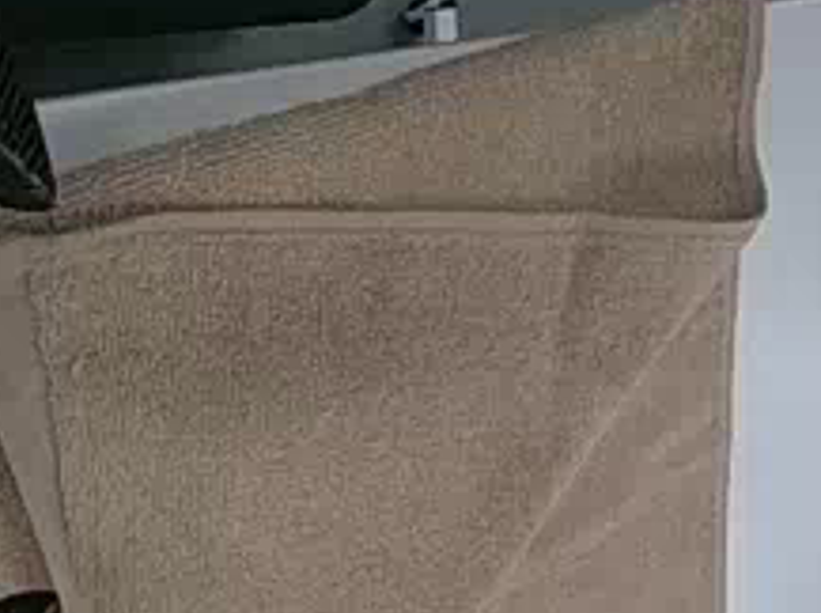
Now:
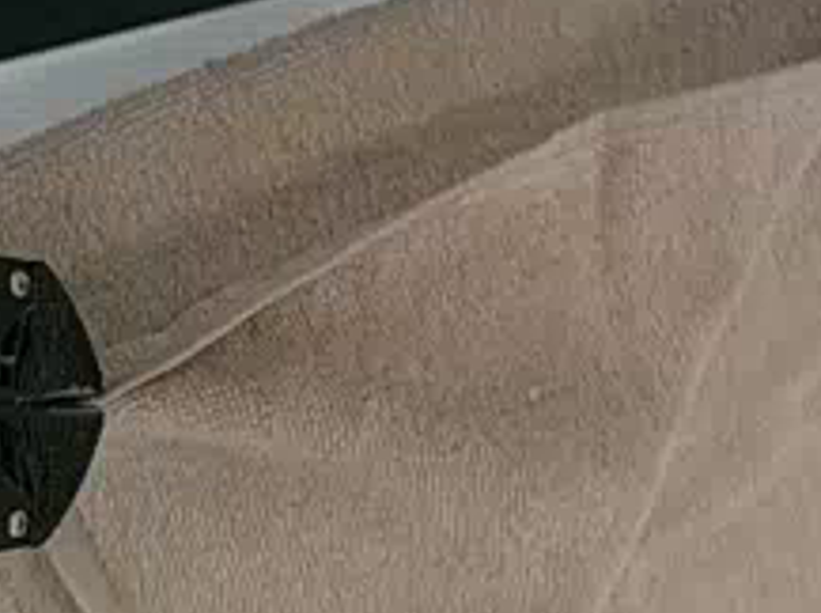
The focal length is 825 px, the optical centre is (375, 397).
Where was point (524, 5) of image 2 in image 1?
[489, 109]
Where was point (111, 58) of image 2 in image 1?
[112, 114]
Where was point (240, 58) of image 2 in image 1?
[233, 132]
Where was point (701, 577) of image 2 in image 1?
[557, 595]
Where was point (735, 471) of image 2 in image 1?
[599, 511]
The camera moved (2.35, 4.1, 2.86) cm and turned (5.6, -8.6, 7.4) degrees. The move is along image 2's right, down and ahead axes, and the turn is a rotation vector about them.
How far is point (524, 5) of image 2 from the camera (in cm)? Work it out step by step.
Match in image 1: (489, 109)
Lens distortion: small
With the camera's turn undone = (489, 109) rotated by (-5.6, 8.6, -7.4) degrees = (580, 170)
Shift in y = 170 − 5 = 165 px
Pixels from centre = 170 − 397 = -227 px
Depth = (focal length × move down − pixels from centre × move ahead) / shift = (825 × 4.1 − (-227) × 2.86) / 165 = (3382.5 − (-649.22)) / 165 = 4031.72 / 165 = 24.4 cm
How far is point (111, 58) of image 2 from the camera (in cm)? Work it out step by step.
Match in image 1: (112, 114)
Lens distortion: small
With the camera's turn undone = (112, 114) rotated by (-5.6, 8.6, -7.4) degrees = (221, 236)
Shift in y = 236 − 58 = 178 px
Pixels from centre = 236 − 397 = -161 px
Depth = (focal length × move down − pixels from centre × move ahead) / shift = (825 × 4.1 − (-161) × 2.86) / 178 = (3382.5 − (-460.46)) / 178 = 3842.96 / 178 = 21.6 cm
